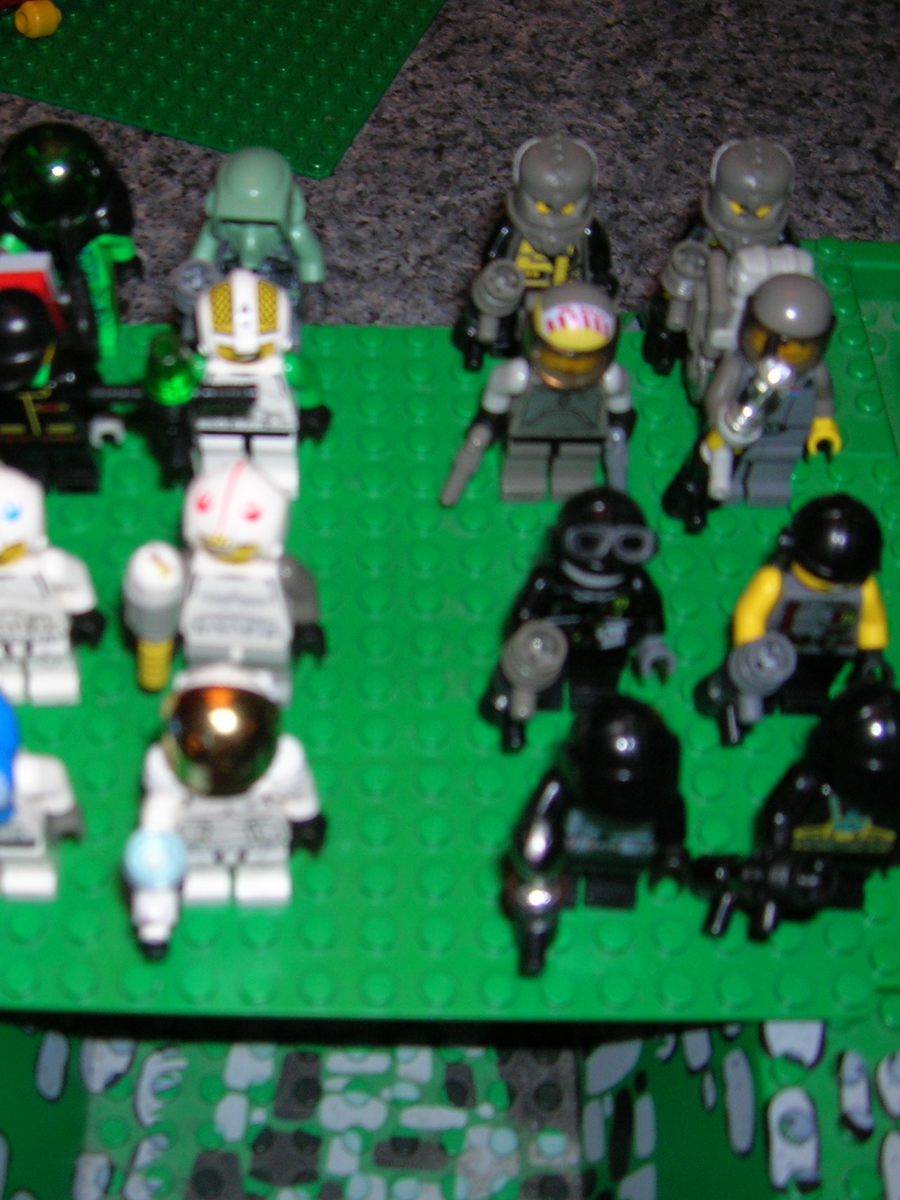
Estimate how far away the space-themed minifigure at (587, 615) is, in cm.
21.6
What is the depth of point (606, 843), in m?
0.185
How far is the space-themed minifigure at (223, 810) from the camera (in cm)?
20.1
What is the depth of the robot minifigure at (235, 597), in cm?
22.1
